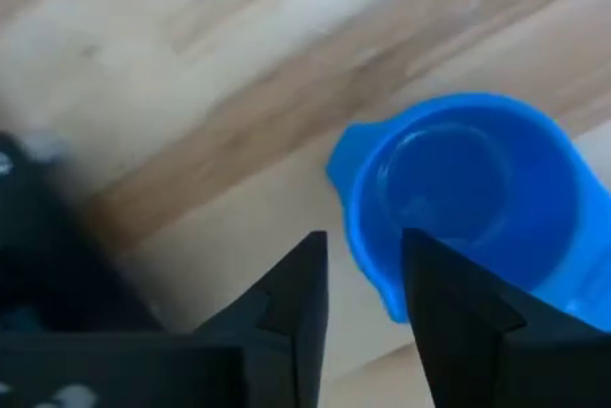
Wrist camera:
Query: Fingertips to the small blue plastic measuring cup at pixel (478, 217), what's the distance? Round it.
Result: The small blue plastic measuring cup at pixel (478, 217) is located 0.08 meters from the end effector's fingertips.
